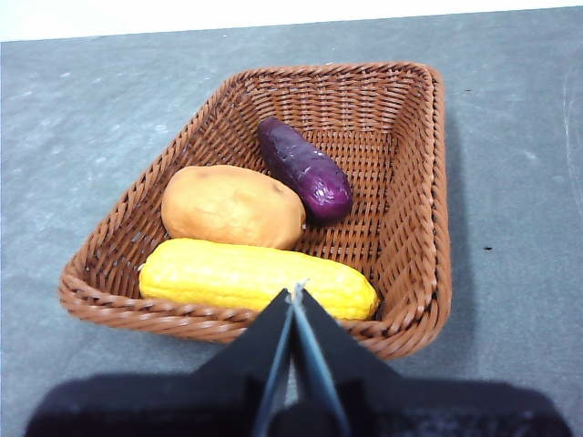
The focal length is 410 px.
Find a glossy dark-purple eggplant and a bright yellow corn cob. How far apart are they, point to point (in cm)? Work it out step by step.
Glossy dark-purple eggplant: at (304, 169), depth ≈ 27.7 cm
Bright yellow corn cob: at (219, 272), depth ≈ 21.4 cm
Difference across the image ≈ 7.6 cm
Depth difference = 27.7 − 21.4 = 6.3 cm
Total distance = √(difference across the image² + depth difference²) = √(7.6² + 6.3²) = 9.9 cm
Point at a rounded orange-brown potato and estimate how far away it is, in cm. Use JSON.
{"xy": [232, 206], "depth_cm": 23.5}
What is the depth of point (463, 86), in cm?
45.1
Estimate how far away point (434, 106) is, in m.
0.29
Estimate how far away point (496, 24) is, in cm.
57.9
